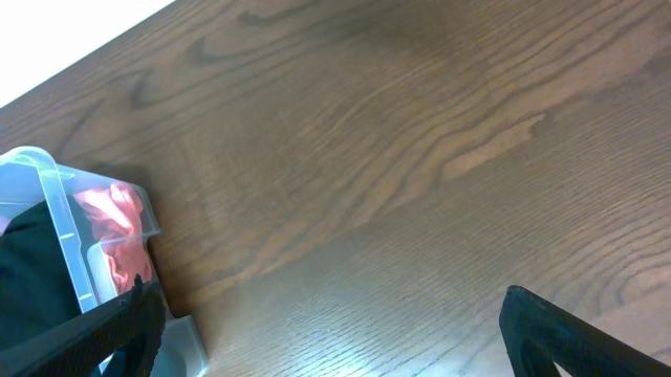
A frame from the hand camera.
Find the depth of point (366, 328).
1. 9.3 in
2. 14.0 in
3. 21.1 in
2
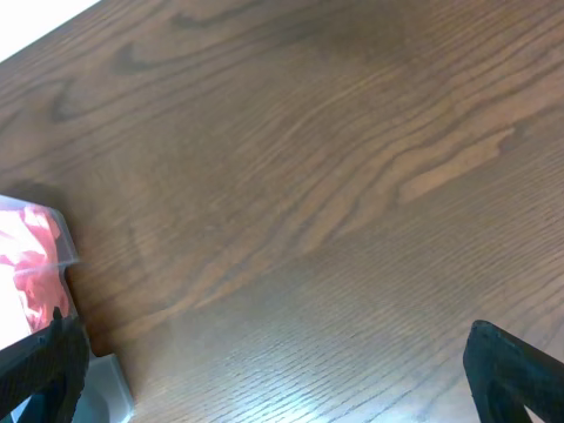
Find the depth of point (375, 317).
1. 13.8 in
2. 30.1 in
1
